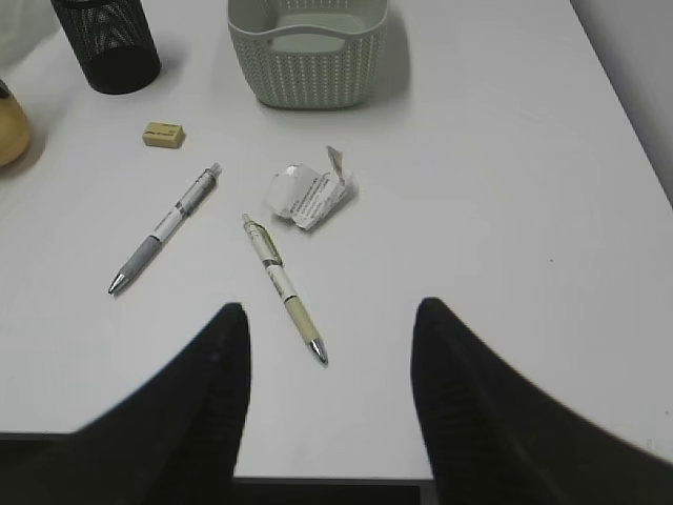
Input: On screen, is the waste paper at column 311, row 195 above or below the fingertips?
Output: above
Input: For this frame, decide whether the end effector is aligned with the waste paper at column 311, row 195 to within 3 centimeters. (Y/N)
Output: N
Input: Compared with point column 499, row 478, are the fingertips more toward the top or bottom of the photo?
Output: top
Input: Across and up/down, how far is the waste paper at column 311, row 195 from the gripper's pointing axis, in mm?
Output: left by 13 / down by 75
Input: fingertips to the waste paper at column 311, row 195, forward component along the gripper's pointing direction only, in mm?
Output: 301
